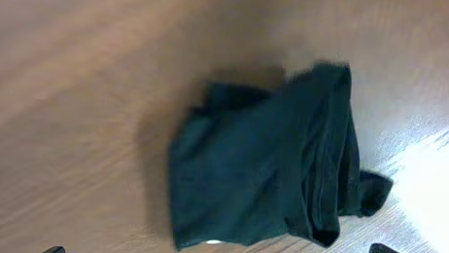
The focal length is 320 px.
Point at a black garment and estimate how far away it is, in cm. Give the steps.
Location: (268, 179)
Endpoints: (169, 160), (358, 154)
Size in the image = √((358 - 169)² + (160 - 154)²) = 189 px
True size ≈ 19.6 cm
Distance = focal length × true size / size in the image = 320 × 19.6 / 189 = 33.2 cm
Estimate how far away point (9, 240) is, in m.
0.312
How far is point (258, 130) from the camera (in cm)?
32.1
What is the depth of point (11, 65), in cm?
31.7
